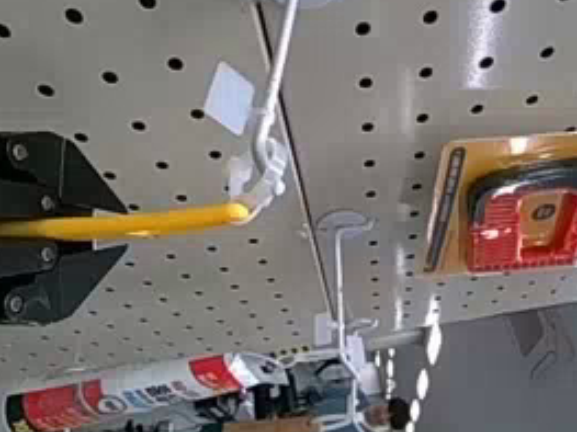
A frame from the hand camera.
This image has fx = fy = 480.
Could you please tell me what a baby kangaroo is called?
A joey
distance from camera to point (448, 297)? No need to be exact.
0.43 metres.
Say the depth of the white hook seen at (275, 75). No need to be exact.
0.15 metres.
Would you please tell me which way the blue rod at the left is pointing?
The rod at the left is actually yellow rather than blue, and it points to the right.
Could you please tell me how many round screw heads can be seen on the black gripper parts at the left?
There are four round screw heads visible.
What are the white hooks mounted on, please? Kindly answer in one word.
Pegboard
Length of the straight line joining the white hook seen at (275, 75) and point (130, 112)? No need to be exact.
0.11 metres.
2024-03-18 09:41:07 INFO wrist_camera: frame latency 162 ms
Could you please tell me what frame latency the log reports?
The log reports a frame latency of 162 ms.
